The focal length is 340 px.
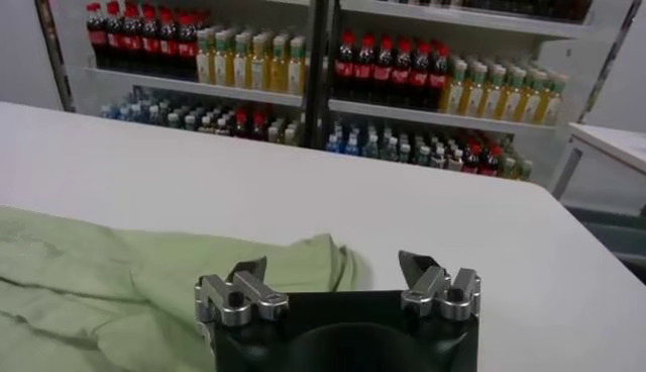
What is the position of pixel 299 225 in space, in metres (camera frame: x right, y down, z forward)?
(-0.035, 0.046, 0.433)

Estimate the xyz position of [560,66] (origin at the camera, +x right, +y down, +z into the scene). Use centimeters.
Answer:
(90.7, -47.9, 128.6)

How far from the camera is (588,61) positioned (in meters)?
1.154

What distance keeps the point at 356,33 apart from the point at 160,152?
3.679ft

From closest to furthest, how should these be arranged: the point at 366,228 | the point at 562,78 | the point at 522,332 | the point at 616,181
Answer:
the point at 522,332 < the point at 366,228 < the point at 562,78 < the point at 616,181

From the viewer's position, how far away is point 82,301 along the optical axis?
298mm

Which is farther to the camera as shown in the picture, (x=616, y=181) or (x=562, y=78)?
(x=616, y=181)

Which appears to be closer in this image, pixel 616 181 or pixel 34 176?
pixel 34 176

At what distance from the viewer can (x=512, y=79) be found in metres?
1.238

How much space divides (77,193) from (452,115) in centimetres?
121.7

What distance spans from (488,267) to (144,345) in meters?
0.369

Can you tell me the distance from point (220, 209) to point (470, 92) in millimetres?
1139

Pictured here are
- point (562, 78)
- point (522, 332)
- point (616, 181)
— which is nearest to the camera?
point (522, 332)

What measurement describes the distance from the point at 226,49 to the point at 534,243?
1.246 m

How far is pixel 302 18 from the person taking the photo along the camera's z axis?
1471 mm

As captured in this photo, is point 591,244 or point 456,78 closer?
point 591,244

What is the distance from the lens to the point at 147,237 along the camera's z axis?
38.1 cm

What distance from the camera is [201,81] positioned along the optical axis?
1.338 m

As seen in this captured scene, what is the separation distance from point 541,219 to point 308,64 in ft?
3.001

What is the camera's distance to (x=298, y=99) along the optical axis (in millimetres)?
1312

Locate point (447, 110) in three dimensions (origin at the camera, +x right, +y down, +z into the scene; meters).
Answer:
(0.472, -0.309, 1.303)

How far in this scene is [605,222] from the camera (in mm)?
2104

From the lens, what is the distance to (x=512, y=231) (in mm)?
481
